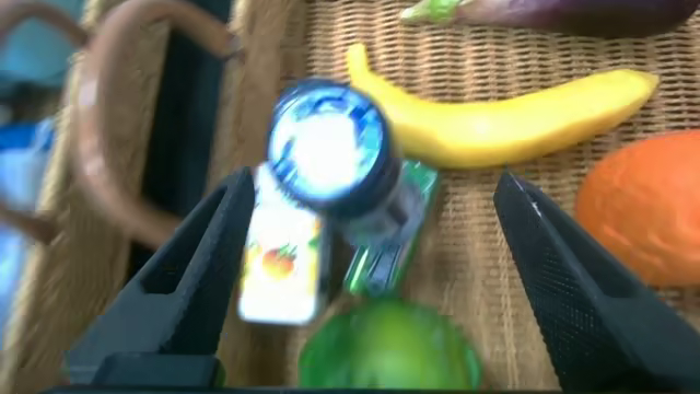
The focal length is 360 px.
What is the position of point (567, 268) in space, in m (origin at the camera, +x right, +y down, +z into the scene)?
(0.055, 0.017, 0.089)

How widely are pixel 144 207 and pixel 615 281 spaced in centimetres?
15.2

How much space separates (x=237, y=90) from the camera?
7.25 inches

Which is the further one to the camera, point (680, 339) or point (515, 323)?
point (515, 323)

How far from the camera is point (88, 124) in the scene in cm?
11.9

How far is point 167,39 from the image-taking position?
0.274m

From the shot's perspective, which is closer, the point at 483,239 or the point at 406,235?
the point at 406,235

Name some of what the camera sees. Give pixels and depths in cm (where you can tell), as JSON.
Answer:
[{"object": "banana", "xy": [514, 109], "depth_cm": 19.5}, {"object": "aubergine", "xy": [569, 11]}, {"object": "green gum pack", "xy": [389, 252], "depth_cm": 19.1}, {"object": "blue-and-white lidded tub", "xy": [327, 148], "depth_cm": 11.5}]

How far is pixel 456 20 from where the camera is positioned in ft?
0.781

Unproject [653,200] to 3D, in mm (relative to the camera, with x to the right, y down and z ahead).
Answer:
(130, 0, 150)

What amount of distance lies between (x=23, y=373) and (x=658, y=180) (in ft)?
0.973

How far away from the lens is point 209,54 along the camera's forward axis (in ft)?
0.888

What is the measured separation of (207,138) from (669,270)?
27.3 cm

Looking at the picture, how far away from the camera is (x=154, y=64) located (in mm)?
260

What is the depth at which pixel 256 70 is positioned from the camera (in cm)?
20.7

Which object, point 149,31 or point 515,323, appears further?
point 149,31

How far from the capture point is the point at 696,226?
141mm

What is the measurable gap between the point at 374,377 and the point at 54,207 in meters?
0.176
